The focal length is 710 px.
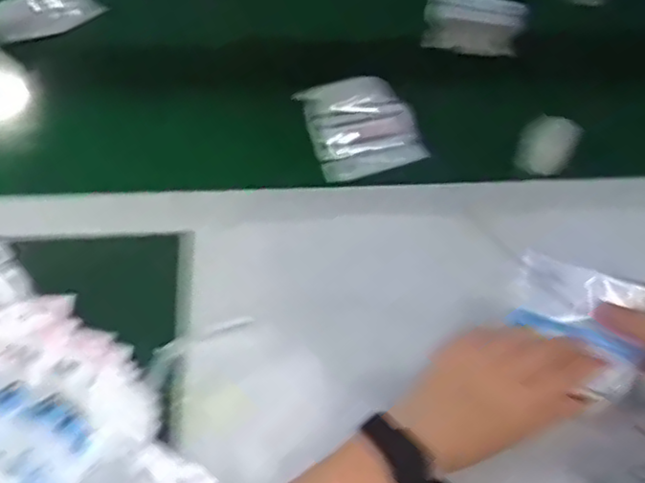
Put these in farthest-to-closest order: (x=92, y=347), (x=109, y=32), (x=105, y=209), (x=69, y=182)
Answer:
(x=69, y=182), (x=109, y=32), (x=105, y=209), (x=92, y=347)

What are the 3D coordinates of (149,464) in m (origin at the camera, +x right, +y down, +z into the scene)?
(-0.129, 0.166, 0.536)

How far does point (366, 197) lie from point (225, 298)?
17.1 cm

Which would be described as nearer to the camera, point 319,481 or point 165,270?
point 319,481

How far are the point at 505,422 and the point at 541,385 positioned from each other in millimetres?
36

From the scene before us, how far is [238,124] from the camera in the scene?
3.226 feet

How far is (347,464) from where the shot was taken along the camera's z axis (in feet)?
1.520

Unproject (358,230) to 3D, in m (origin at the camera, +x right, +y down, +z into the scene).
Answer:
(0.034, -0.010, 0.672)

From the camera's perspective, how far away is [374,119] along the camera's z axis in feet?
2.485

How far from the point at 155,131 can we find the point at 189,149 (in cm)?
5.4

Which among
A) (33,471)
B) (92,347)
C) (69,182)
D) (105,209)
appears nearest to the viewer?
(33,471)

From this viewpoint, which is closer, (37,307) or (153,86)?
(37,307)

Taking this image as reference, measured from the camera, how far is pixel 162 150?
1.049m

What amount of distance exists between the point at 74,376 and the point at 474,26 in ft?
2.022

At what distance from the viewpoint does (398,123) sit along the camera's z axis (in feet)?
2.499

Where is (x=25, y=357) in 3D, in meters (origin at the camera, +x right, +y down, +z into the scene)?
(-0.245, 0.096, 0.588)

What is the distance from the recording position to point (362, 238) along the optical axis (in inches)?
26.48

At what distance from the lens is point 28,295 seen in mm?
643

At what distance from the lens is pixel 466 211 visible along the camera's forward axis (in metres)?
0.697

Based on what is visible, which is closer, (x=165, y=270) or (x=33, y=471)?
(x=33, y=471)

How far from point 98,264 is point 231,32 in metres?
0.358

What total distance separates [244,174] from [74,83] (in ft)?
0.901

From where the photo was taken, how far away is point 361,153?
2.469 ft
